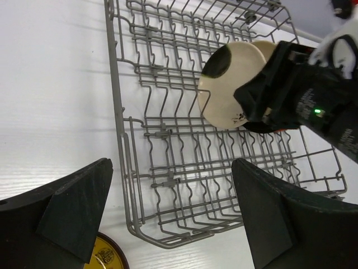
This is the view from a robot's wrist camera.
1. Q: lateral offset of the cream plate at (223, 84) from the end effector's fingertips. (Unit: cm) Positive means left.
-8.6
2. What is the remaining forward travel for the fingers to reach the cream plate at (223, 84) in cm?
24.6
